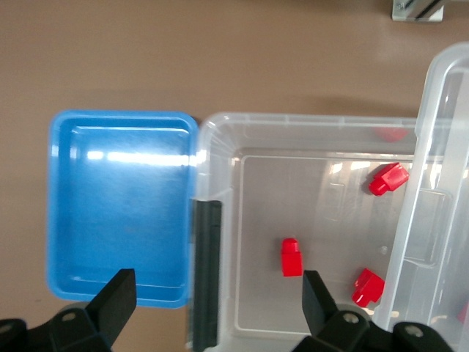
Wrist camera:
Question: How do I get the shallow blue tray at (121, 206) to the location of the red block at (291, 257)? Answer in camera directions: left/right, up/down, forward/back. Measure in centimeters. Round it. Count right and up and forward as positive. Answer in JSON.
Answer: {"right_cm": 30, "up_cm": -8, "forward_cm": -6}

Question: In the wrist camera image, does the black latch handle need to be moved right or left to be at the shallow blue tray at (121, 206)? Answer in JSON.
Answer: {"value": "left"}

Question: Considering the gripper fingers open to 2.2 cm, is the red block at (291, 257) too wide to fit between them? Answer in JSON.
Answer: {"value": true}

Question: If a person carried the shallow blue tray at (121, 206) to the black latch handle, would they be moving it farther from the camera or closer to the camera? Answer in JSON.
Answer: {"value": "closer"}

